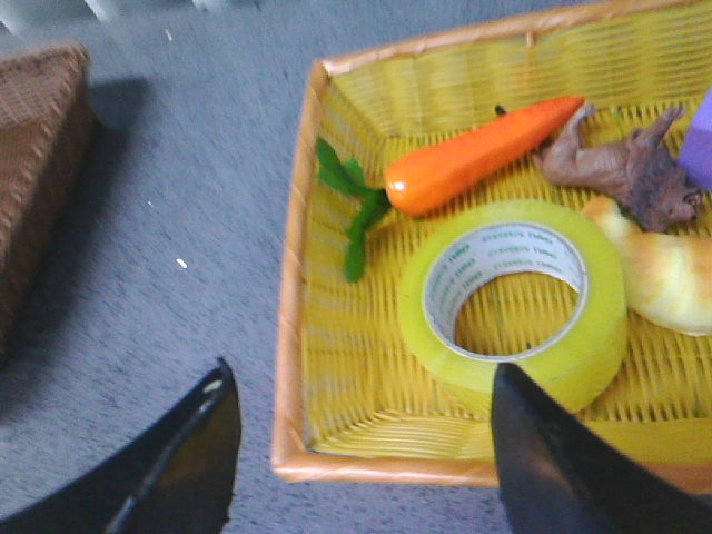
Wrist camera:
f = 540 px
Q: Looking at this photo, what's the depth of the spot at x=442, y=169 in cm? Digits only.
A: 34.8
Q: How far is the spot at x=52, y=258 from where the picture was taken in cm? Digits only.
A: 45.2
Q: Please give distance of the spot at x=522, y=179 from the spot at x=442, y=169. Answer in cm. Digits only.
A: 6.1
